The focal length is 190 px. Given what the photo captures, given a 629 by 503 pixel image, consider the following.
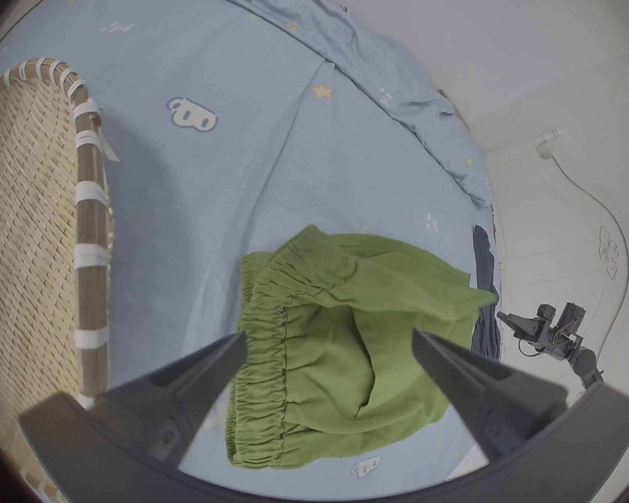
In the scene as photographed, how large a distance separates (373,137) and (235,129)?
0.222 meters

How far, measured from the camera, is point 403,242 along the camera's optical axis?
0.249 meters

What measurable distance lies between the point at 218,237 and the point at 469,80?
170.3cm

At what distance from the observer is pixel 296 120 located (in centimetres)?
20.0

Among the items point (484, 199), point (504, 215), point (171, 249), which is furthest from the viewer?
point (504, 215)

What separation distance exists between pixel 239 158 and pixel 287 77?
160mm

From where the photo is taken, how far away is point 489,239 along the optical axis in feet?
2.107

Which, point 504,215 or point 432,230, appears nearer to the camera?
point 432,230

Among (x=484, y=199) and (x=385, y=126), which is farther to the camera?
(x=484, y=199)

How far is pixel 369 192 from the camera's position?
9.67 inches

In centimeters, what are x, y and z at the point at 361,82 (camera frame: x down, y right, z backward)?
(-32.8, 8.7, -29.2)

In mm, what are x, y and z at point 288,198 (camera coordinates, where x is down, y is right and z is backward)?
(-50, -25, -180)

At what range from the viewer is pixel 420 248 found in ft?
0.968

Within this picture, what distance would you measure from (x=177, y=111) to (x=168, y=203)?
0.092m

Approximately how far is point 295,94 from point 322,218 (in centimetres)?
17.2

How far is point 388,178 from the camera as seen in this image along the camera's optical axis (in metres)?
0.277

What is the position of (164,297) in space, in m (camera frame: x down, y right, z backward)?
(0.033, -0.103, -0.115)

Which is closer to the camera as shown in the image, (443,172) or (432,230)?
(432,230)

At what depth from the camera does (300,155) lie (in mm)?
196

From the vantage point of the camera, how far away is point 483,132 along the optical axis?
955mm

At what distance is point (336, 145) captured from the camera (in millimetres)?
229

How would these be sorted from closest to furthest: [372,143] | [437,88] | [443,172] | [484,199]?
[372,143] → [443,172] → [484,199] → [437,88]

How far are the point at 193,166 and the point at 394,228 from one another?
0.818 feet
